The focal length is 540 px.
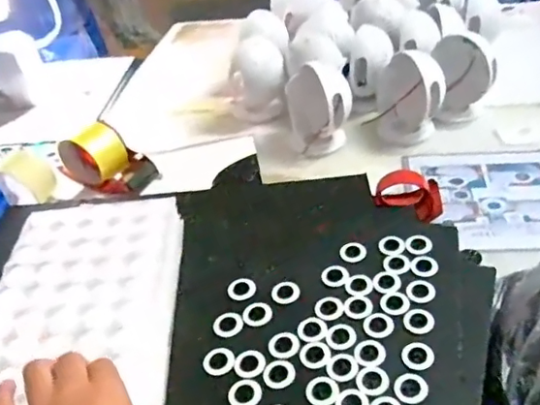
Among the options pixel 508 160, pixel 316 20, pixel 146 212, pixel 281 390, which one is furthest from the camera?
pixel 316 20

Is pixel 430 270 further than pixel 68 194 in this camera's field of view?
No

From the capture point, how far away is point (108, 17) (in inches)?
103.65

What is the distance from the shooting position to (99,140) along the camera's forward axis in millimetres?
837

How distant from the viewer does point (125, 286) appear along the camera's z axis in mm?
538

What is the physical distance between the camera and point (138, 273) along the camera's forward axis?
1.794ft

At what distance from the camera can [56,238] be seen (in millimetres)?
599

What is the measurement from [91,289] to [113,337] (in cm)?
7.0

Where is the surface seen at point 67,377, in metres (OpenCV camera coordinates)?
(-0.142, 0.125, 0.390)

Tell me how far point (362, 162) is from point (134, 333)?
46.6 centimetres

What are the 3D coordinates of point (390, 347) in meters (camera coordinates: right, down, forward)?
(0.113, 0.137, 0.488)

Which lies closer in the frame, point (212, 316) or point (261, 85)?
point (212, 316)

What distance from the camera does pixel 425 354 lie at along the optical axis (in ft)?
1.56

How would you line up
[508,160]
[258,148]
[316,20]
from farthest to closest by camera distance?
[316,20], [258,148], [508,160]

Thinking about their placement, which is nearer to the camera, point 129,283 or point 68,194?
point 129,283

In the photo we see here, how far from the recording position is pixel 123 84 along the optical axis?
4.085 ft

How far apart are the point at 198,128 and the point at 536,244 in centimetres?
62.5

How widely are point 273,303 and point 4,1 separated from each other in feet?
3.16

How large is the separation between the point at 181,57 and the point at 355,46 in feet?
1.62

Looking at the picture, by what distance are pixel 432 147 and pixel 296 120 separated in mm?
229

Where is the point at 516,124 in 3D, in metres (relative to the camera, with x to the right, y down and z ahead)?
(0.399, -0.125, 0.845)

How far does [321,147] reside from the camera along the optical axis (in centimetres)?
87.4

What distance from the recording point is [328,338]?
504 mm
